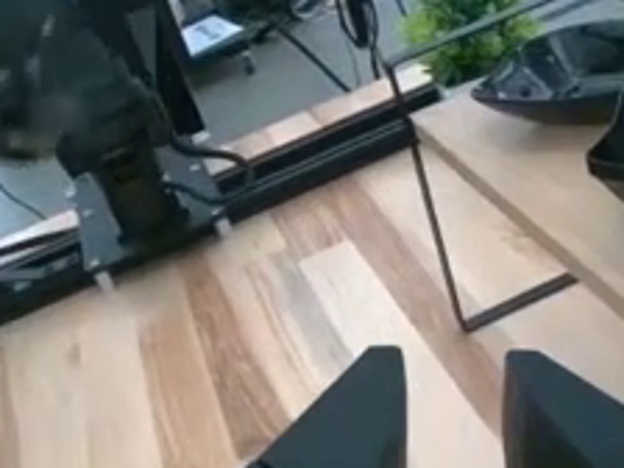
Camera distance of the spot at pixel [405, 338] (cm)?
57.9 centimeters

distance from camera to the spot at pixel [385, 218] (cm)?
71.9 centimeters

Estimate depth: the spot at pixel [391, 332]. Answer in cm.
58.9 centimeters

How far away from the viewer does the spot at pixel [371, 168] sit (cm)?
80.9 centimeters

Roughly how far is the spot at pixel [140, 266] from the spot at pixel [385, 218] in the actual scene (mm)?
226 millimeters

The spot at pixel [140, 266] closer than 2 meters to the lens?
yep

